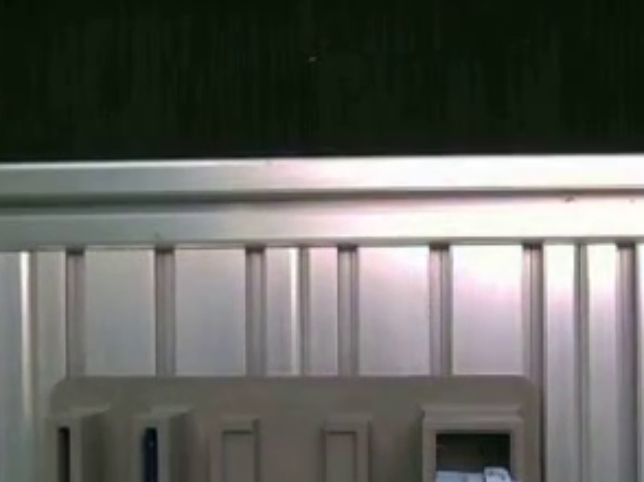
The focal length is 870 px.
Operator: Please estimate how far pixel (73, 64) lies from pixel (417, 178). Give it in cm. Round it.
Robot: Approximately 101cm.
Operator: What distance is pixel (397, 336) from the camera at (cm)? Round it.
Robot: Approximately 37cm.
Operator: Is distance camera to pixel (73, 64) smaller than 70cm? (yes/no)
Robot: No.
